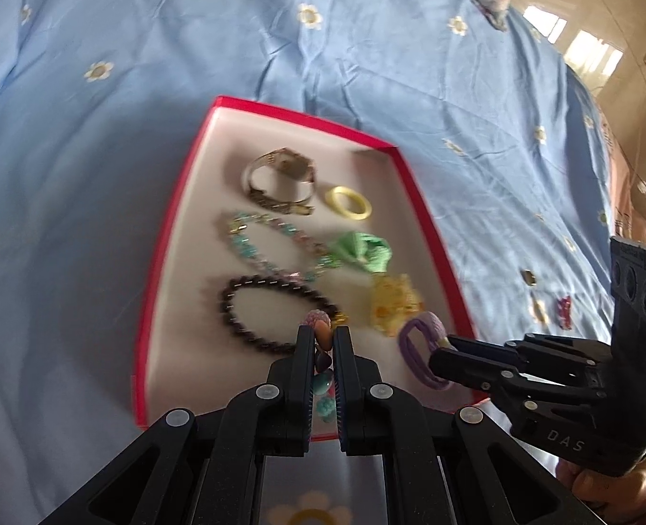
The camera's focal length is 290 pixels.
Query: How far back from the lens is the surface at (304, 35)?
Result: Approximately 340 millimeters
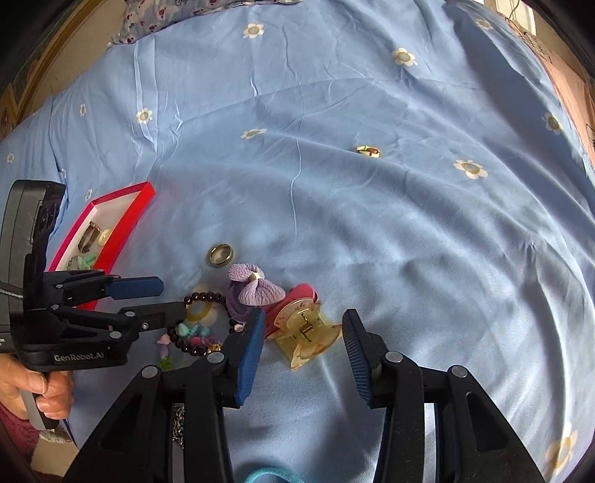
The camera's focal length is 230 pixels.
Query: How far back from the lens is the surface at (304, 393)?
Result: Approximately 111 millimeters
